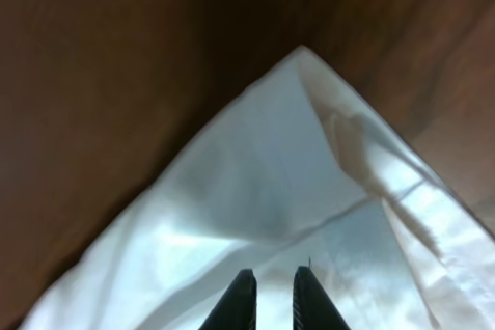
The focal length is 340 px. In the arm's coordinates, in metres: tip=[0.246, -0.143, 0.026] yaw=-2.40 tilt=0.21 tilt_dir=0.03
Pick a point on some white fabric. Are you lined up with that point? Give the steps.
White fabric: pixel (297, 187)
Spot straight below the gripper: (292, 229)
Gap right in the image: about 0.002 m
Gap up in the image: about 0.018 m
Image right, in the arm's axes = (cos(yaw), sin(yaw)) = (cos(-2.40), sin(-2.40)) = (-0.737, -0.675)
Image up, in the arm's axes = (-sin(yaw), cos(yaw)) = (0.675, -0.737)
Move = gap right * image right + gap up * image up = 0.002 * (-0.737, -0.675) + 0.018 * (0.675, -0.737) = (0.011, -0.015) m
Target = tip + move = (0.246, -0.143) + (0.011, -0.015) = (0.257, -0.158) m
Distance to move = sqrt(0.011^2 + (-0.015)^2) = 0.019 m
Lined up (within 0.02 m)? 0.019 < 0.02, so yes
